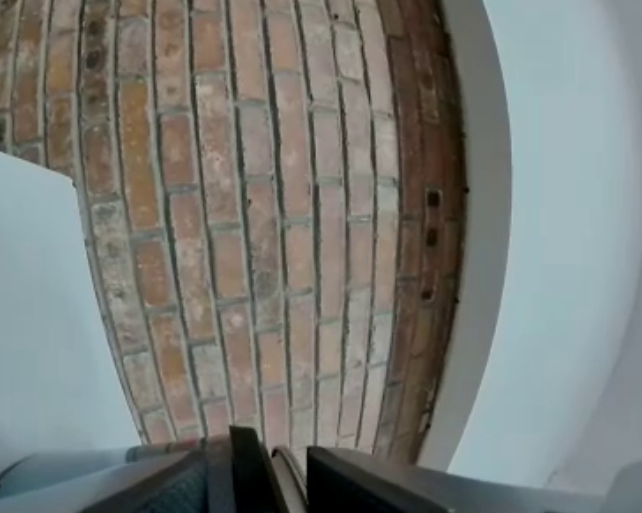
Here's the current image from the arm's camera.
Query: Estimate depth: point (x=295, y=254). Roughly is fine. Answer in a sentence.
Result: The camera sees point (x=295, y=254) at a depth of 0.43 meters.
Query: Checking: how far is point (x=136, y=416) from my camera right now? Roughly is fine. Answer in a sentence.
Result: In camera coordinates, point (x=136, y=416) has a depth of 0.33 meters.
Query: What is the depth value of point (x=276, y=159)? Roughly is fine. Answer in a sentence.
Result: Along the camera's viewing axis, point (x=276, y=159) is 0.41 meters out.
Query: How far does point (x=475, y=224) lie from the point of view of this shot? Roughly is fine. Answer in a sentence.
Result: From the viewpoint of this photo, point (x=475, y=224) is 0.51 meters away.
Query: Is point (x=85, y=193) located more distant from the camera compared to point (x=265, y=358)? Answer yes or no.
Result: No
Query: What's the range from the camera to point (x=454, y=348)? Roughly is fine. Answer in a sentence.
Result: Looking through the camera, point (x=454, y=348) is about 0.54 meters away.
